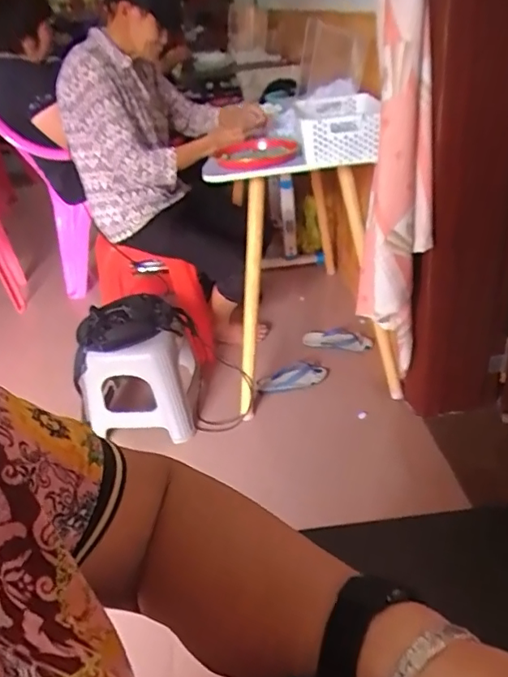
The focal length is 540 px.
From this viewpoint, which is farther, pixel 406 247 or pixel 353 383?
pixel 353 383

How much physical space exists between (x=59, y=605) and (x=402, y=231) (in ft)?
3.72

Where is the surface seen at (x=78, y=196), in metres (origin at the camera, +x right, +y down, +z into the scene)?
(-0.669, -0.539, 2.053)

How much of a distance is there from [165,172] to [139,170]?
6.8 centimetres

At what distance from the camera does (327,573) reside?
28.0 cm

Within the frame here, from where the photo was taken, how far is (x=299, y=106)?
1.49 meters

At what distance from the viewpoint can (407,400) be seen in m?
1.65

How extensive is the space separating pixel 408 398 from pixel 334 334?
0.41 m

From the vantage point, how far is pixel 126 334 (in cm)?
150.9

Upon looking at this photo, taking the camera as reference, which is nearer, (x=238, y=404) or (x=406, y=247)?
(x=406, y=247)

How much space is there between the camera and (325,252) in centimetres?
242.2

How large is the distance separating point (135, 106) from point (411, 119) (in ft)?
2.49

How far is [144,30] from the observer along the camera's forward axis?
136.1cm

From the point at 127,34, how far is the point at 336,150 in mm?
611

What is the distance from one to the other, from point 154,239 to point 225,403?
1.785 ft

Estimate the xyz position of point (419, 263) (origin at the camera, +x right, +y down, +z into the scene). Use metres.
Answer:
(0.391, -0.178, 1.277)

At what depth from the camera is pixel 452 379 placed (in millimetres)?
1611

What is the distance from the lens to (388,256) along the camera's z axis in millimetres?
1238

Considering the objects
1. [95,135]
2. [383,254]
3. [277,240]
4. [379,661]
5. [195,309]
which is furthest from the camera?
[277,240]

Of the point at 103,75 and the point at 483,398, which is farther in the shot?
the point at 483,398

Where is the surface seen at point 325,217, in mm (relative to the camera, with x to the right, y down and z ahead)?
(301, -512, 2289)

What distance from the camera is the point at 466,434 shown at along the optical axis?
1.70 meters

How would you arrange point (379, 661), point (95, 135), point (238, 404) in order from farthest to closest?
point (238, 404), point (95, 135), point (379, 661)
